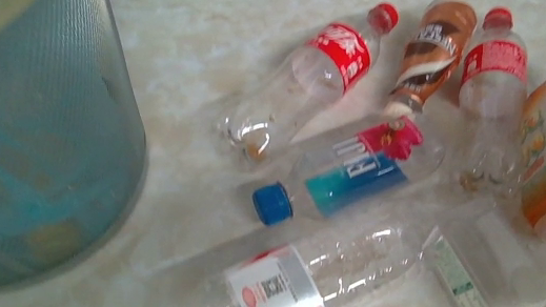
[request] Which sideways nudge to the blue-capped bottle @ (357, 161) is the risky one with the blue cap @ (270, 199) nearby, left or right from the camera's view?
[reply] Left.
[request] Listing them left to right as the camera sees them, which should I name first, the blue-capped bottle @ (357, 161) or the blue cap @ (270, 199)?
[reply] The blue cap.
